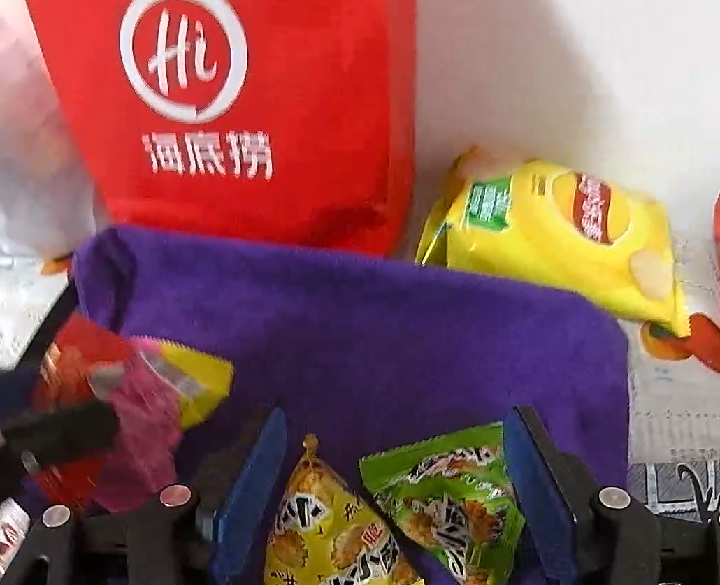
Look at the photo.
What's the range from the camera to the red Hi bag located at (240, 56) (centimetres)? ~18.3 centimetres
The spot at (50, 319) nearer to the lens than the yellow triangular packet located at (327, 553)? no
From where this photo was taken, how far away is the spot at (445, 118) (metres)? ~0.300 metres
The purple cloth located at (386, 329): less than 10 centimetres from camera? no
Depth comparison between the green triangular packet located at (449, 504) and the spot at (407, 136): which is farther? the spot at (407, 136)
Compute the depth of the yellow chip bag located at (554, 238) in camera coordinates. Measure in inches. ~9.5 inches
